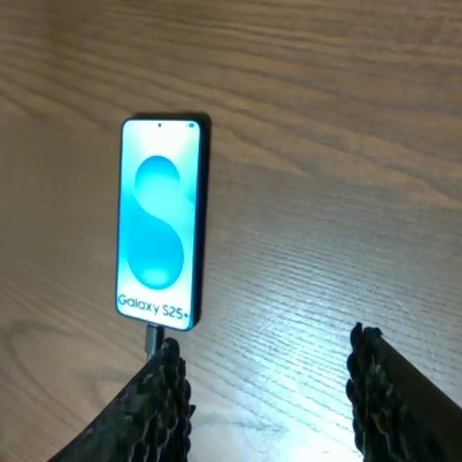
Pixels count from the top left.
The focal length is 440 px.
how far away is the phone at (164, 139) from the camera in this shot About 0.322 m.
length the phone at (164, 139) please Roughly 0.160 m at its longest.
